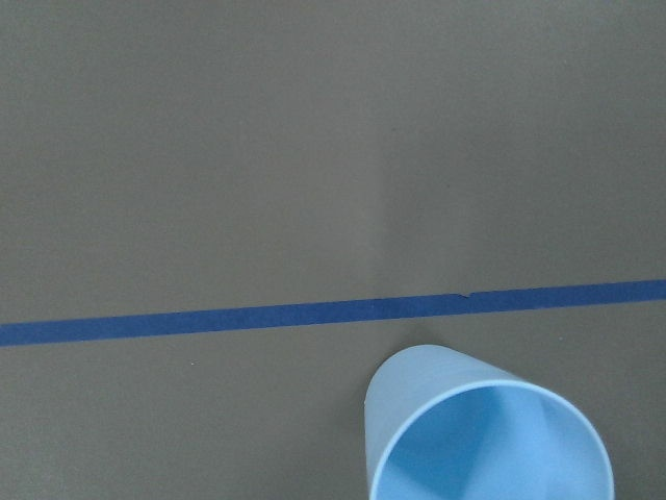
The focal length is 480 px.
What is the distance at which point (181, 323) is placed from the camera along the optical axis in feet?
0.725

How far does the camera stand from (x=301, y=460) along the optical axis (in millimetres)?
230

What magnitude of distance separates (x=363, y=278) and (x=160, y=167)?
0.342 ft

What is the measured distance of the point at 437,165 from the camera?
22.3 centimetres

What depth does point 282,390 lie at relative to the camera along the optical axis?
0.743 ft

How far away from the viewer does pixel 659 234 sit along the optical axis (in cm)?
23.3

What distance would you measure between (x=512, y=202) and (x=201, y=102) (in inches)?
5.88

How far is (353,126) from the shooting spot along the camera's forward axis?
21.9 cm

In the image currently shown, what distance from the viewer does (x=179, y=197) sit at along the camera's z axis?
217mm

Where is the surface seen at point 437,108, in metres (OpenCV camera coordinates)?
(0.048, -0.066, 0.221)

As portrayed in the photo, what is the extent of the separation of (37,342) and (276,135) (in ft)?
0.466

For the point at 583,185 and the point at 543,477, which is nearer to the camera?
the point at 543,477

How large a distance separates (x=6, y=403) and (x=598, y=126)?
302 mm

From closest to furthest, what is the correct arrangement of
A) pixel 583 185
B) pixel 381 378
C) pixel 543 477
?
pixel 543 477 → pixel 381 378 → pixel 583 185

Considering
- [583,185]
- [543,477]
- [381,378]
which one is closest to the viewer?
[543,477]

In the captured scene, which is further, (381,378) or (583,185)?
(583,185)

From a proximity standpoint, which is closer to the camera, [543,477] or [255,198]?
[543,477]

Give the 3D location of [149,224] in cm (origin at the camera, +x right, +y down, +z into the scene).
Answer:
(-8.2, -1.2, 21.6)

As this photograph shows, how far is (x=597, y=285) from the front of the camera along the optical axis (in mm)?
233

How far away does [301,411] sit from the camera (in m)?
0.228

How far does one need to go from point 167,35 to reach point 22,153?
8.2cm

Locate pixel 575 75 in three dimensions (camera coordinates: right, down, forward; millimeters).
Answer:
(113, -82, 224)

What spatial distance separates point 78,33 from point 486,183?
7.60 inches
